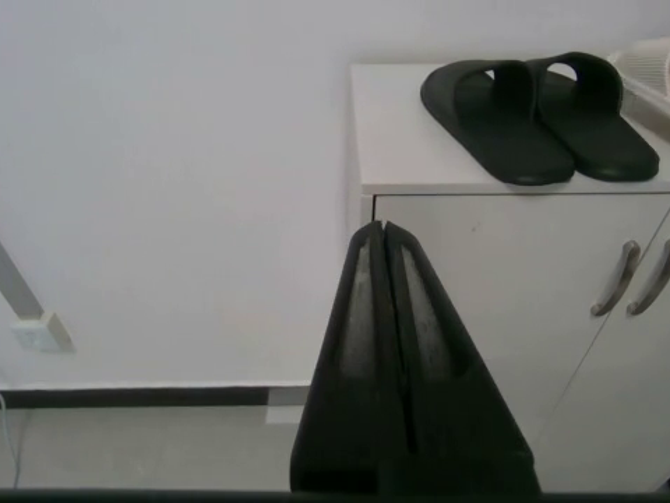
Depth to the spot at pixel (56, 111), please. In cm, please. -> roughly 60.8 centimetres
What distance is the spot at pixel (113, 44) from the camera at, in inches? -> roughly 22.0 inches
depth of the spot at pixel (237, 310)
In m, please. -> roughly 0.852 metres
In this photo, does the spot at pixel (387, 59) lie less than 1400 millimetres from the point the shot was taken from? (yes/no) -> yes
